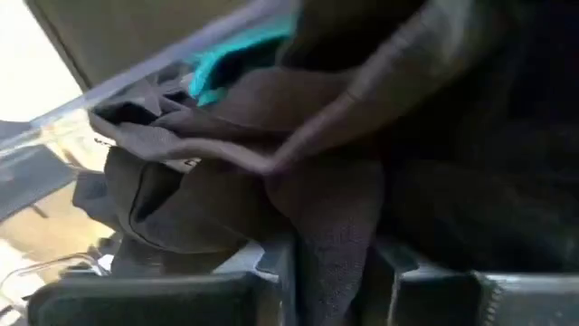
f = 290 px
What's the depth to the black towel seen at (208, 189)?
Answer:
10.1 centimeters
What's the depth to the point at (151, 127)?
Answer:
10.9 centimeters
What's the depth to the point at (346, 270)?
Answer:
8.3 centimeters
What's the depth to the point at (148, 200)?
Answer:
11.9 centimeters
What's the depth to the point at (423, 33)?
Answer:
6.3 centimeters
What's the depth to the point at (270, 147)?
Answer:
9.2 centimeters
